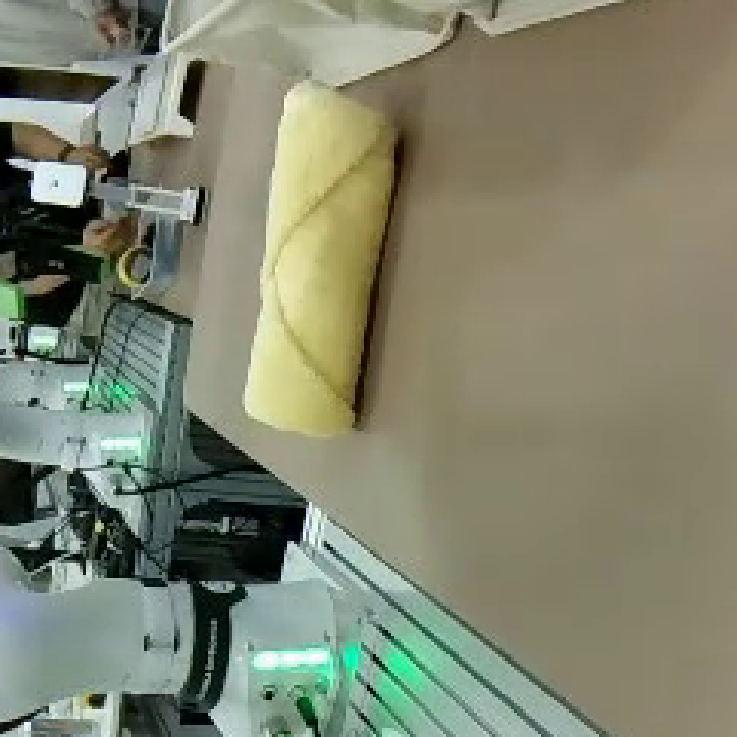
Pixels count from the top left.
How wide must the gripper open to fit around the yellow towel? roughly 6.8 cm
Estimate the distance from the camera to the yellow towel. I'd say 67.2 cm.
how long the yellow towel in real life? It measures roughly 21.2 cm.
